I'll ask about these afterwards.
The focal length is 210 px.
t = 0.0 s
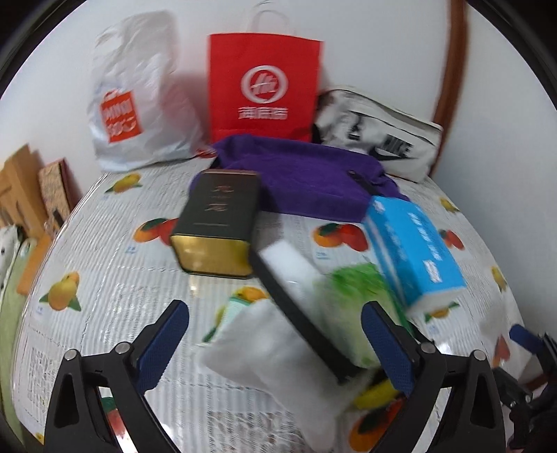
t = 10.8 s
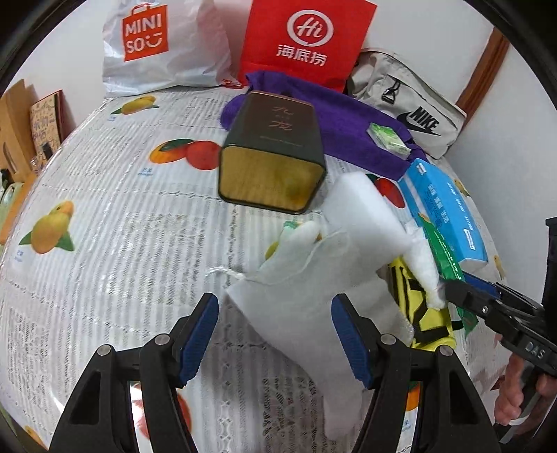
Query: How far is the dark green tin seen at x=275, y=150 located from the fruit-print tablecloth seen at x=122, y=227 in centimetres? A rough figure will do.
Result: About 14 cm apart.
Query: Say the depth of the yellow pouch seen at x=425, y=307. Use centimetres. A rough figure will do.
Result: Around 15 cm.
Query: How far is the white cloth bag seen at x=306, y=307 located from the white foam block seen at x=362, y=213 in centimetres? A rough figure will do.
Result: Around 8 cm.
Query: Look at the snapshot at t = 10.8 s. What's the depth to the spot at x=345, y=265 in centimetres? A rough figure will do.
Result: Approximately 15 cm.
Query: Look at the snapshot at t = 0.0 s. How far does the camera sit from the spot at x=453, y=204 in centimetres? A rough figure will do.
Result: 43 cm, roughly.
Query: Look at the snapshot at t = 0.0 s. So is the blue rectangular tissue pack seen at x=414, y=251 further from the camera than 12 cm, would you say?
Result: yes
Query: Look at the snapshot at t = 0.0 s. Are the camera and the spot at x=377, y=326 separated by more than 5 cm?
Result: yes
